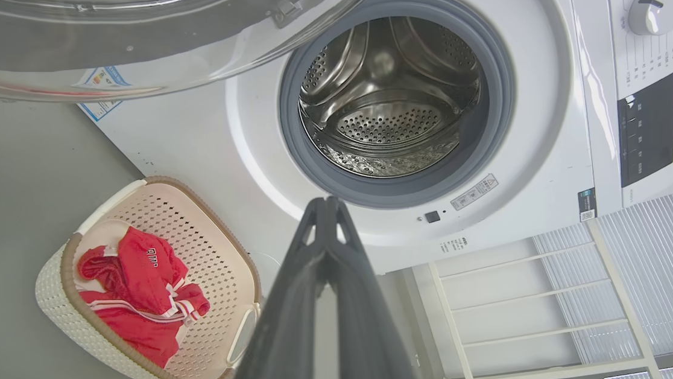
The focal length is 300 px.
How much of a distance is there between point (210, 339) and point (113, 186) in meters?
0.325

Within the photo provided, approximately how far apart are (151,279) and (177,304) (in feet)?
0.185

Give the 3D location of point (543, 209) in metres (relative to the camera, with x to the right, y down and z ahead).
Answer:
(0.346, 0.033, 0.496)

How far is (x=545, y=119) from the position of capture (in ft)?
1.390

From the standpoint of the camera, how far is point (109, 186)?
1.691ft

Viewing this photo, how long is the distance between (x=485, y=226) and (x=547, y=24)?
0.320 metres

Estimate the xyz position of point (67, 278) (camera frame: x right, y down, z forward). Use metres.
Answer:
(-0.285, 0.095, 0.300)

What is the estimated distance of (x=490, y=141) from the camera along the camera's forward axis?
0.458m

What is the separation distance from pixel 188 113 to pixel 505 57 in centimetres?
47.2

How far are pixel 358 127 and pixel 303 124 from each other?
398 millimetres

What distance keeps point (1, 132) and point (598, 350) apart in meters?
2.280

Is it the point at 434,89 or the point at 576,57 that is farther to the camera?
the point at 434,89

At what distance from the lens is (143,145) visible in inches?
20.41

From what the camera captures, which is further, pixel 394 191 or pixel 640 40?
pixel 394 191

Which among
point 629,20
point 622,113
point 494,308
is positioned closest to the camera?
point 629,20

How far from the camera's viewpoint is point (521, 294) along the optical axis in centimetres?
167.8

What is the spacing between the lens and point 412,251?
584 mm

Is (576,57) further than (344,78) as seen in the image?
No

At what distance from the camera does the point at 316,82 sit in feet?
2.665

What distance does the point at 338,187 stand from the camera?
542 millimetres

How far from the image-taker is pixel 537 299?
162.1cm

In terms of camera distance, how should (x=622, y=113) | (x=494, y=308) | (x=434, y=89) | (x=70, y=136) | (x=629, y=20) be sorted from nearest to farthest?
(x=629, y=20) → (x=622, y=113) → (x=70, y=136) → (x=434, y=89) → (x=494, y=308)

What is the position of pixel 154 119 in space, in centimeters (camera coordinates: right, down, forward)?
(-30.5, -11.7, 48.5)
